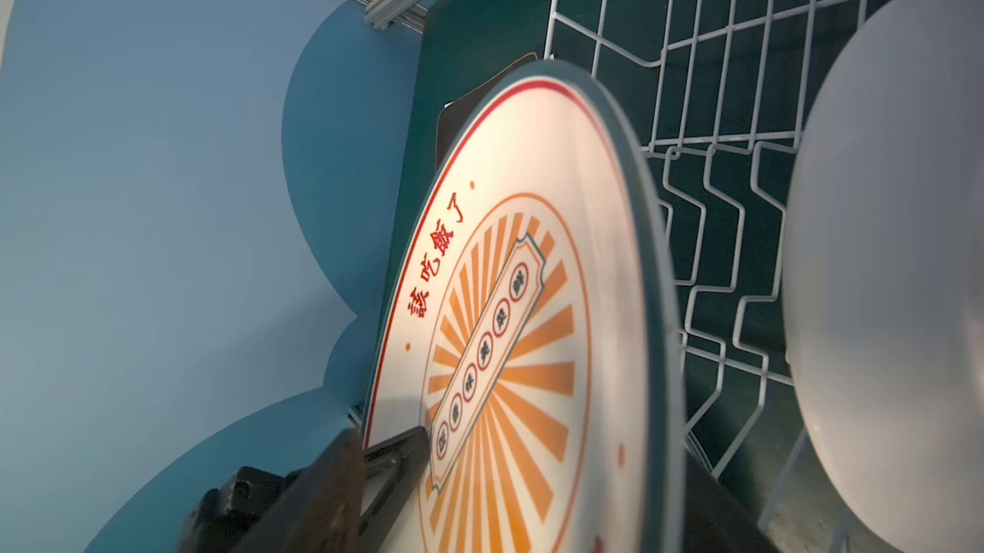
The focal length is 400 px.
Query: Break down the path from the hand to the larger white round plate seen at (528, 357) into its three gripper-frame parts.
Result: 11 millimetres right / 1 millimetre up / 25 millimetres forward.
